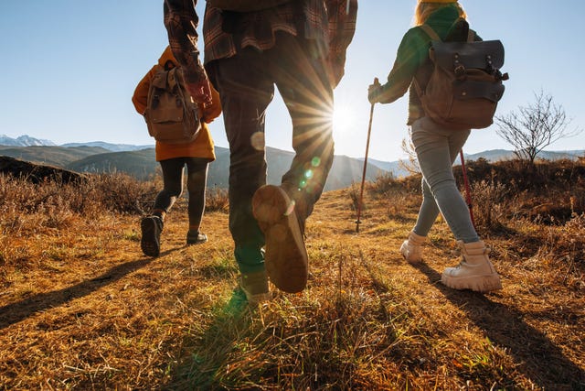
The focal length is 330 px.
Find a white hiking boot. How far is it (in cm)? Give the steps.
Position in the image: (473, 270)
Edge pixels: (445, 269), (496, 273)
Size in the image = sqrt((496 - 445)^2 + (273 - 269)^2) = 51 px
Physical size: about 21.1 cm
Distance = focal length * physical size / size in the image = 330 * 21.1 / 51 = 136.5 cm
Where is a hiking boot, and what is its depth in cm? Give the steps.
Position in the image: (281, 239)
Edge pixels: (268, 185), (295, 292)
Size in the image = sqrt((295 - 268)^2 + (292 - 185)^2) = 110 px
Physical size: about 30.8 cm
Distance = focal length * physical size / size in the image = 330 * 30.8 / 110 = 92.4 cm
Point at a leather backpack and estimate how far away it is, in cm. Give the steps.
Position in the image: (462, 81)
Edge pixels: (458, 128), (469, 29)
Size in the image = sqrt((469 - 458)^2 + (128 - 29)^2) = 100 px
Physical size: about 41.4 cm
Distance = focal length * physical size / size in the image = 330 * 41.4 / 100 = 136.6 cm
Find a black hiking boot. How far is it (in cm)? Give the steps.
Position in the image: (151, 235)
Edge pixels: (151, 255), (152, 216)
Size in the image = sqrt((152 - 151)^2 + (255 - 216)^2) = 39 px
Physical size: about 21.3 cm
Distance = focal length * physical size / size in the image = 330 * 21.3 / 39 = 180.2 cm
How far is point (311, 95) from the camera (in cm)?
117.4
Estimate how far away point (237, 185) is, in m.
1.180
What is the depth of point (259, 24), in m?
1.114
